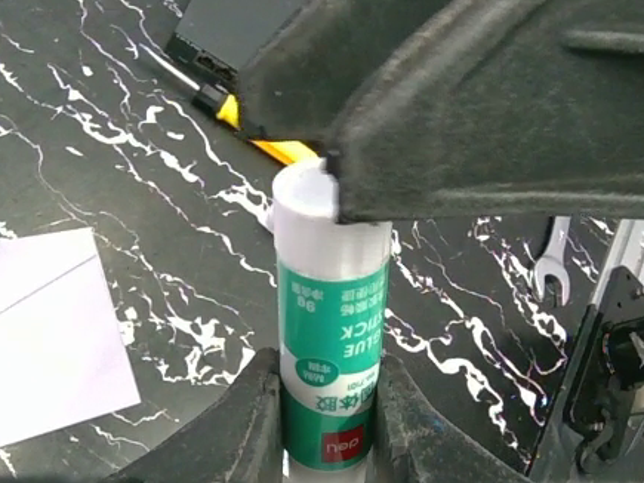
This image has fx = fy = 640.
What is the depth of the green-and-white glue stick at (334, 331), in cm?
11.5
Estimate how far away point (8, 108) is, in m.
0.38
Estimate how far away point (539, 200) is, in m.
0.09
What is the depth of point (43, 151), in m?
0.39
